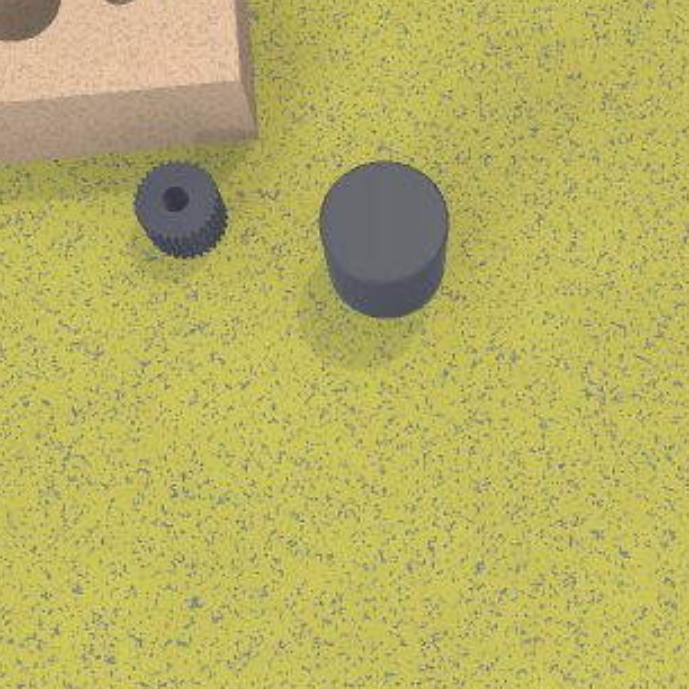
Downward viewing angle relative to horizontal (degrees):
77
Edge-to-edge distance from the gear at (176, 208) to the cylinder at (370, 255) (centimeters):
3.8
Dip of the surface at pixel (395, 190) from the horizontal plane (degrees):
0
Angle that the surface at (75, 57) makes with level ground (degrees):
0
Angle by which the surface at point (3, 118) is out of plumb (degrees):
0
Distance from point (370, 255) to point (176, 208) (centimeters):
8.9
